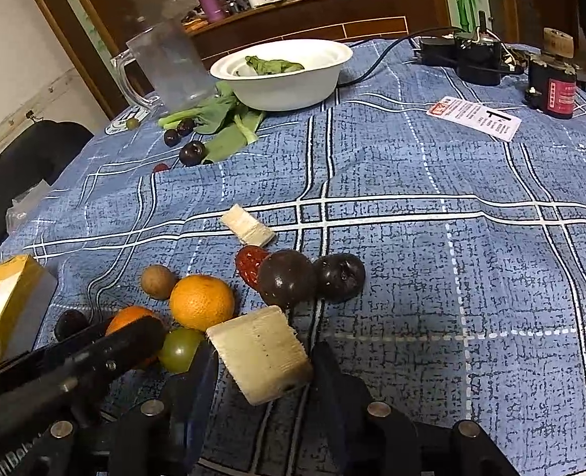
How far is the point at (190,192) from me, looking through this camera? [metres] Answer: 0.250 metres
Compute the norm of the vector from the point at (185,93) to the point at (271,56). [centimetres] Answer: 13.0 centimetres
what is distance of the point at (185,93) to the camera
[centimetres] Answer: 37.4 centimetres
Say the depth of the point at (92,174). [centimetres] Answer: 37.0 centimetres
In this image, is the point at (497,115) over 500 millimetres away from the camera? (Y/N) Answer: N
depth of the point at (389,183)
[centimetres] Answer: 19.4 centimetres
